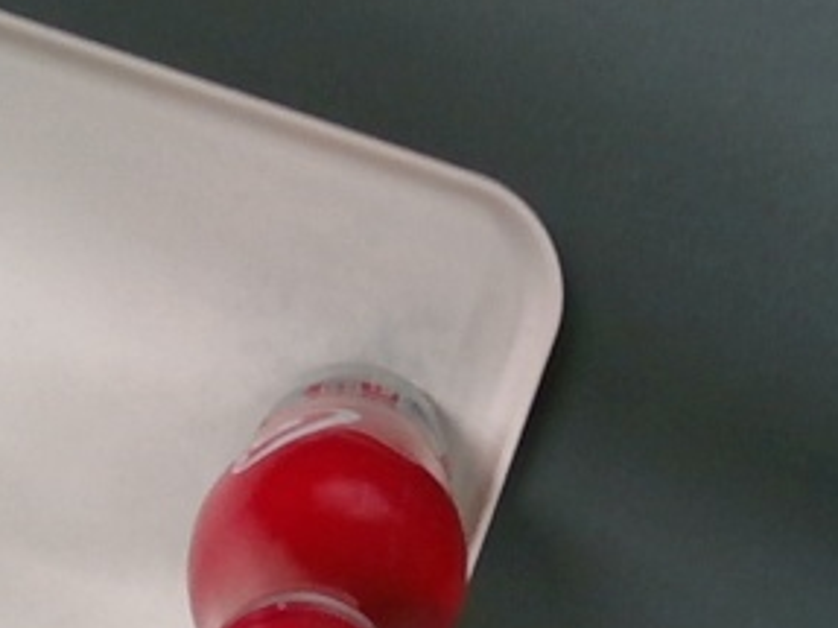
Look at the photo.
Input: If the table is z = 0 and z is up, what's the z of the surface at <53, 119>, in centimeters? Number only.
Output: 0.0
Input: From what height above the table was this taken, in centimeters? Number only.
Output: 32.2
